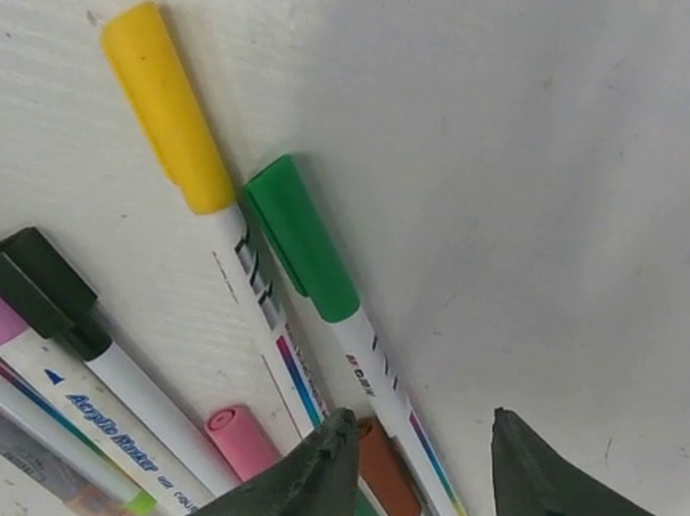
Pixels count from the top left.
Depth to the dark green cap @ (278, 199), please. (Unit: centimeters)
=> 13.9 centimeters
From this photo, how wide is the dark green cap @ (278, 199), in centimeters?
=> 1.3 centimeters
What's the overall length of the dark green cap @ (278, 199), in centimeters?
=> 4.0 centimeters
